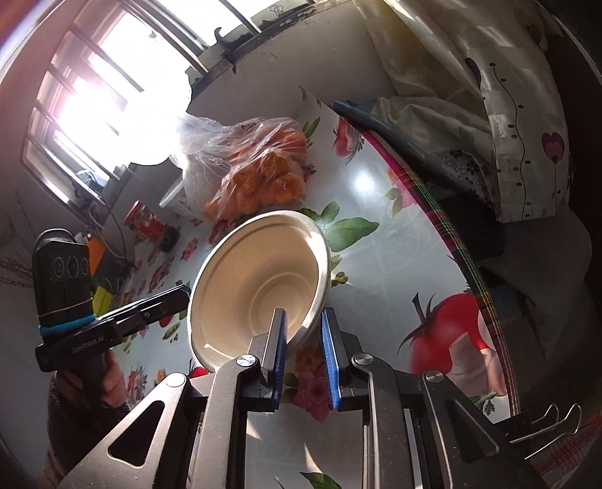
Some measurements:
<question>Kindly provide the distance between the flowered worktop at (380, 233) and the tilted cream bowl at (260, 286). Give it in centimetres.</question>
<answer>About 11.6 cm, straight-line.</answer>
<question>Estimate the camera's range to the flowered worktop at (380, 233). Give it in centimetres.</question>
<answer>17.9 cm or so.</answer>
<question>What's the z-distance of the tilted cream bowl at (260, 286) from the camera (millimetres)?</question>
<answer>Somewhere near 211 mm.</answer>
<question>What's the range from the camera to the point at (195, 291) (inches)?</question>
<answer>7.4 in, roughly.</answer>
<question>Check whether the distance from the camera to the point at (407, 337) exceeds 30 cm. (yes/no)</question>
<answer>No.</answer>
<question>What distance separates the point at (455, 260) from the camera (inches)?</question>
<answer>Roughly 4.9 in.</answer>
